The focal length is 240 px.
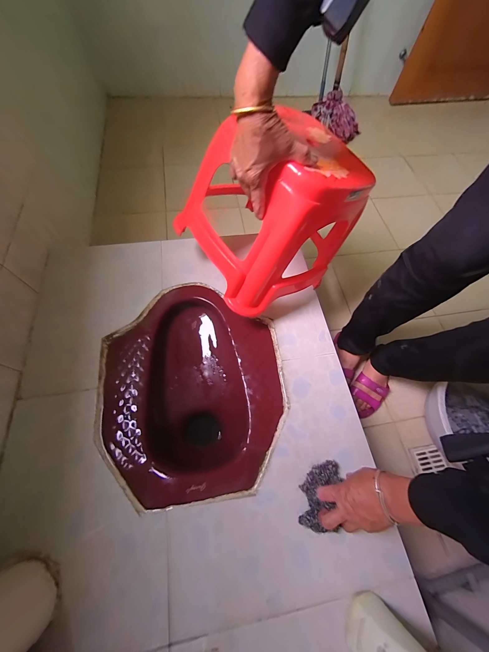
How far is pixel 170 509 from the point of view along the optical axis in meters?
0.431

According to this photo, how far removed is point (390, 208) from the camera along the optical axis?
1.148 m

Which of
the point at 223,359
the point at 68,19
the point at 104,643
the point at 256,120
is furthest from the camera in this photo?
the point at 68,19

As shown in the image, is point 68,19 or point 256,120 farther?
point 68,19

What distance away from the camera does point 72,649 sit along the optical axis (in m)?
0.339

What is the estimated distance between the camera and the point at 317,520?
1.331 feet

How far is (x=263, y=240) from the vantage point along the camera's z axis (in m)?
0.429

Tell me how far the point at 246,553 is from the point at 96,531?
258 millimetres

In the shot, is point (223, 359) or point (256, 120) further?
point (223, 359)

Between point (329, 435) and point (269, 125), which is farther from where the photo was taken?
point (329, 435)

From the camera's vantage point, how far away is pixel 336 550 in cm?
40.6

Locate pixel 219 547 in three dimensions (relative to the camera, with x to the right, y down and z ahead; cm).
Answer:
(-4.2, 37.6, 41.1)

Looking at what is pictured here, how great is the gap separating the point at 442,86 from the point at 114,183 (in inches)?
81.35

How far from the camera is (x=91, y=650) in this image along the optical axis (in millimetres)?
342

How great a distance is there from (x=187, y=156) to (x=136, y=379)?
1135 mm

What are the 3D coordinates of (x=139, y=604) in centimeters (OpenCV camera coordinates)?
(-16.2, 43.0, 37.5)

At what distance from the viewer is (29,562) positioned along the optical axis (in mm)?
380

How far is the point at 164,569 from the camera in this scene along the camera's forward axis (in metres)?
0.396

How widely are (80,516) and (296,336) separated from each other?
1.768 feet

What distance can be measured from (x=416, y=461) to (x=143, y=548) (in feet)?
2.192

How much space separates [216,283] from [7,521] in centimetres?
59.2

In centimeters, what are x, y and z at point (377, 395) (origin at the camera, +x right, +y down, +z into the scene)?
(38.2, 19.9, 69.4)

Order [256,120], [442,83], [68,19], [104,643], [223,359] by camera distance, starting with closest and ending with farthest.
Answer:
[256,120], [104,643], [223,359], [68,19], [442,83]
